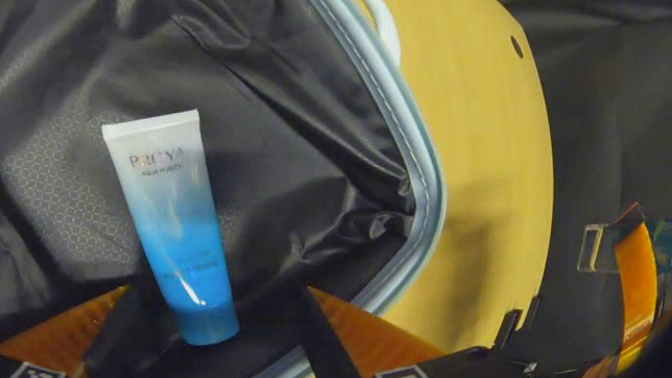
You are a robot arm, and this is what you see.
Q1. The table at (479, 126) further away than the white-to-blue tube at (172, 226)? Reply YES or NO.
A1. YES

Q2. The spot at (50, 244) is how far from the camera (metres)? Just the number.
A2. 0.112

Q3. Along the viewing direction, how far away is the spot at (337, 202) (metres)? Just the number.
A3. 0.210

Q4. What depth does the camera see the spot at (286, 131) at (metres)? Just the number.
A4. 0.197

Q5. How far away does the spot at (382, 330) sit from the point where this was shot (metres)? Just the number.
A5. 0.117

